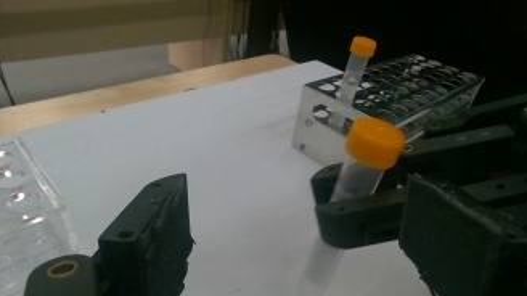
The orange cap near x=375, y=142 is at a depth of 0.130 m.
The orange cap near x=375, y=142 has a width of 0.020 m.
